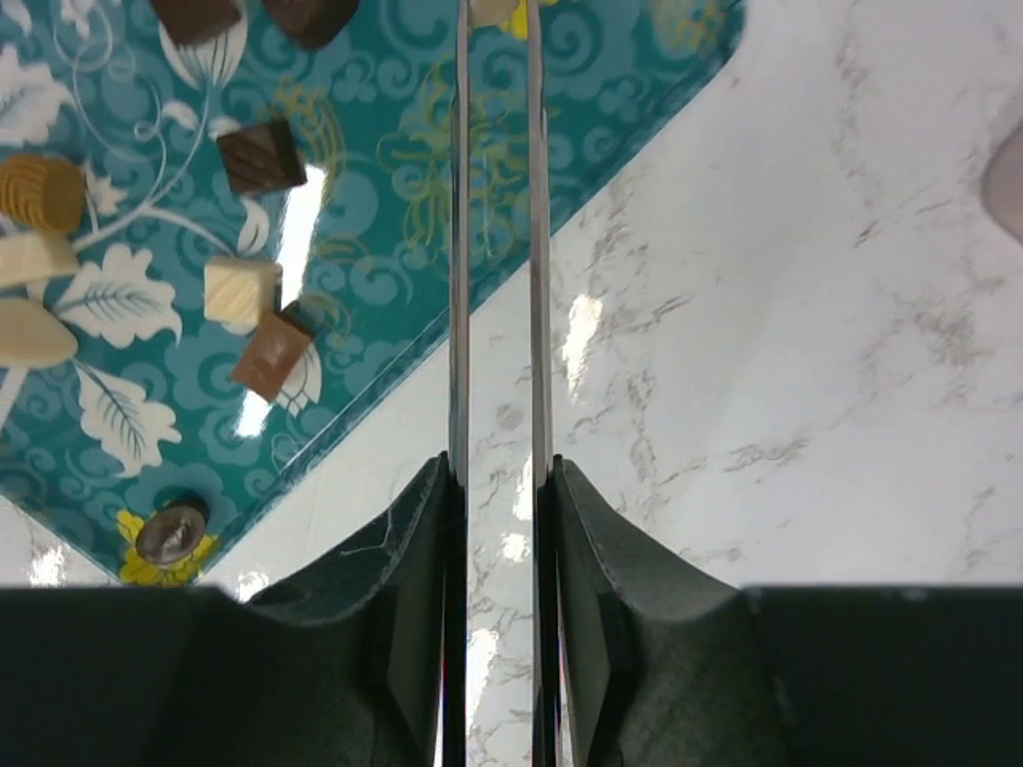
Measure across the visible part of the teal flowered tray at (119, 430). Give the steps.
Real size ≈ 22.4 cm
Opposite edges: (228, 31), (228, 547)
Size in pixels = 547 − 31 = 516 px
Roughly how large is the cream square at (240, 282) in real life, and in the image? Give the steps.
Real size ≈ 2.8 cm
Opposite edges: (235, 326), (244, 259)
Size in pixels = √((244 − 235)² + (326 − 259)²) = 68 px
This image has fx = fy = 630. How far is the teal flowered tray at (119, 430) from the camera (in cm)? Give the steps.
Distance from the camera = focal length × real size / size in pixels = 630 × 22.4 / 516 = 27.3 cm
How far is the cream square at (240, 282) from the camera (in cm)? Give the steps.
Distance from the camera = focal length × real size / size in pixels = 630 × 2.8 / 68 = 25.9 cm
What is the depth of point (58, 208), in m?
0.245
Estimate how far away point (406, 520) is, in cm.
10.3
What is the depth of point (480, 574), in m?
0.319
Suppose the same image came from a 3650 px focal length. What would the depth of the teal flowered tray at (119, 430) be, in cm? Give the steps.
Distance from the camera = focal length × real size / size in pixels = 3650 × 22.4 / 516 = 158.4 cm
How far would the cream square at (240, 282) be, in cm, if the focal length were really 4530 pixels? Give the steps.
Distance from the camera = focal length × real size / size in pixels = 4530 × 2.8 / 68 = 186.5 cm
